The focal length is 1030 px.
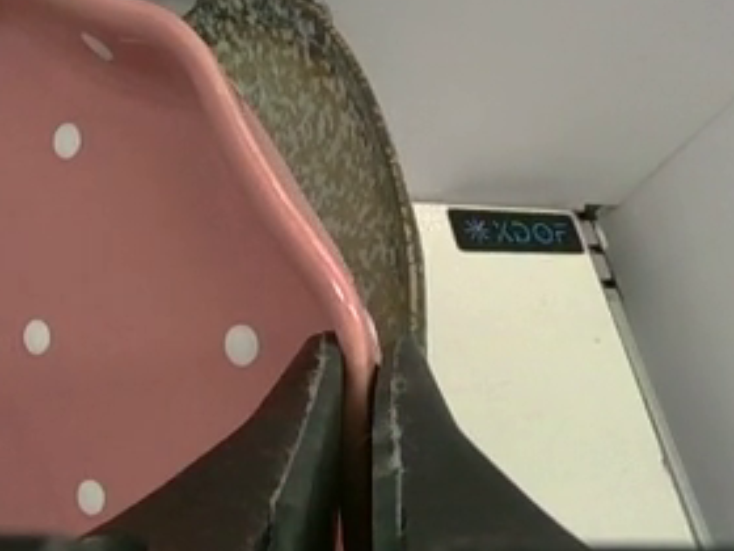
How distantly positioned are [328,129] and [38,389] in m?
0.158

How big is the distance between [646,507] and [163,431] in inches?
21.34

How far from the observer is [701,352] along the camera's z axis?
2.337ft

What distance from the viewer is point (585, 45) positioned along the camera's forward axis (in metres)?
0.597

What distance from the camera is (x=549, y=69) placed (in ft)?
2.003

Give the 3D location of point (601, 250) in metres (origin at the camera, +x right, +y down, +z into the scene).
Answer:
(0.180, -0.019, 0.779)

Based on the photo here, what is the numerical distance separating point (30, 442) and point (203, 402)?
1.52 inches

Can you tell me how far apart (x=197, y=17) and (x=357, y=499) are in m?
0.323

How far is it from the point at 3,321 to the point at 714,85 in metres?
0.576

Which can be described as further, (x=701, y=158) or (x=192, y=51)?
(x=701, y=158)

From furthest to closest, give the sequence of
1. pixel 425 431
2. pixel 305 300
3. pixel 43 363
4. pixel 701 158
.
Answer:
pixel 701 158 > pixel 43 363 > pixel 305 300 > pixel 425 431

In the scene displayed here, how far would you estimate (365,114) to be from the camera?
0.291 m

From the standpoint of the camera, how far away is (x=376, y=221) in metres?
0.292

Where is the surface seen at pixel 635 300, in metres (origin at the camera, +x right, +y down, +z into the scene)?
(0.202, 0.019, 0.765)

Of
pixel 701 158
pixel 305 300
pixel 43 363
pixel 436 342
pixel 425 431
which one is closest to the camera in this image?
pixel 425 431

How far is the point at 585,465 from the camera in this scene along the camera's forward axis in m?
0.648

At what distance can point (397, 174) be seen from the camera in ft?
0.887

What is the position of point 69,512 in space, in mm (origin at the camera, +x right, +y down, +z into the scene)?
(-50, 40, 177)

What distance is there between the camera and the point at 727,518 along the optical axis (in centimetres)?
69.1

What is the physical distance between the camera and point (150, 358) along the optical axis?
0.169m

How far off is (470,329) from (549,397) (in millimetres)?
68

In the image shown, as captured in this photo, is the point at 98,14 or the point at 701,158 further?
the point at 701,158

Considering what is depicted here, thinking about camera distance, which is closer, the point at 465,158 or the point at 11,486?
the point at 11,486
